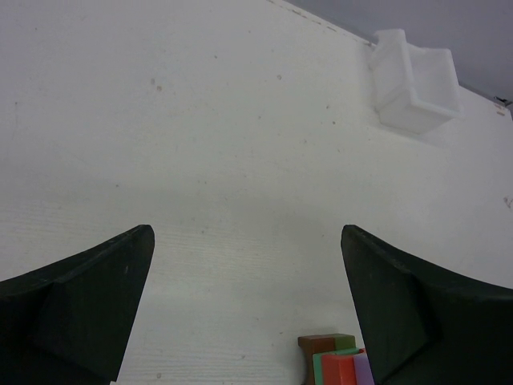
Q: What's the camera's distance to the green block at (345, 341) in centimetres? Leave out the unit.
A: 35.1
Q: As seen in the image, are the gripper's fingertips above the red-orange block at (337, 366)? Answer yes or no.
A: yes
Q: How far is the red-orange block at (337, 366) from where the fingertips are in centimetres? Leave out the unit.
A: 21.7
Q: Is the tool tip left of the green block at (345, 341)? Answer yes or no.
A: yes
